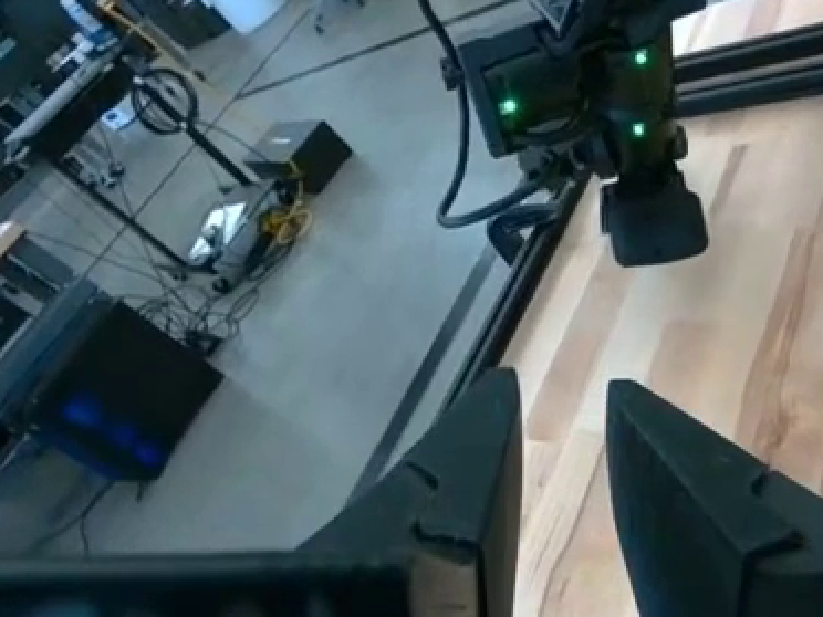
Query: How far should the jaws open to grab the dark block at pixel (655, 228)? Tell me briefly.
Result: 6.4 cm or so.
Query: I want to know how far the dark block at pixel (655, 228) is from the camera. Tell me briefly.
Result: Its depth is about 47.4 cm.
